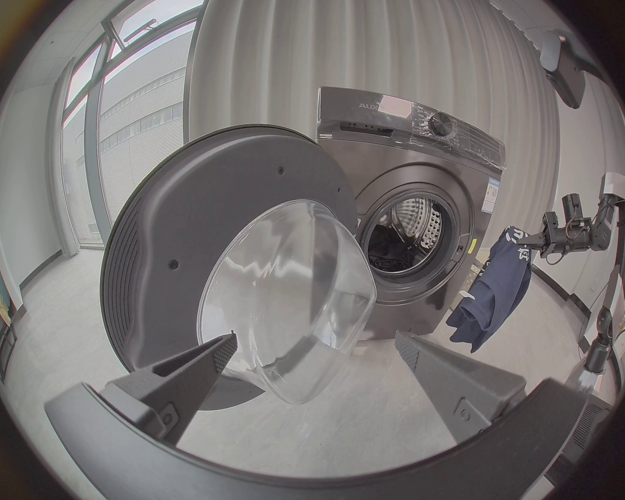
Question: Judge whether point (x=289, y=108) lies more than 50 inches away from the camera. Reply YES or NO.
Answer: NO.

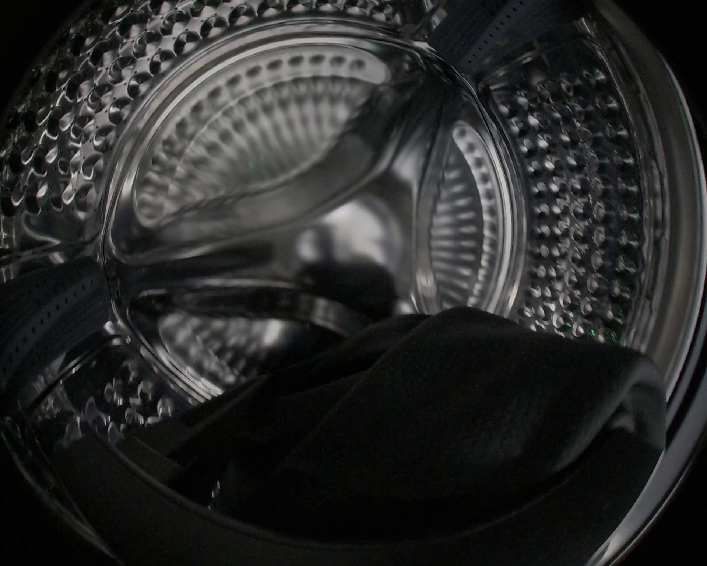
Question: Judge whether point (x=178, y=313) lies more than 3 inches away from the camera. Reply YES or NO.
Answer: YES.

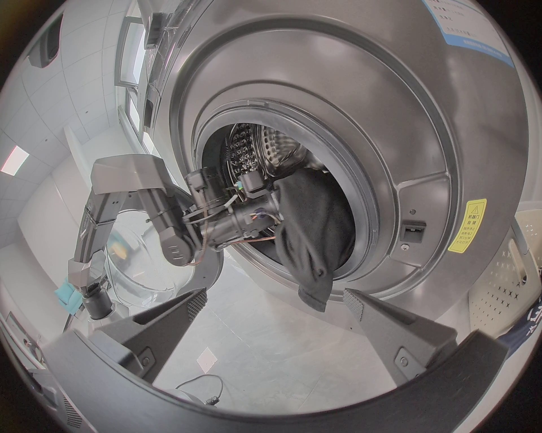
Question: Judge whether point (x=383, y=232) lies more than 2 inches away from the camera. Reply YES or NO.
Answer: YES.

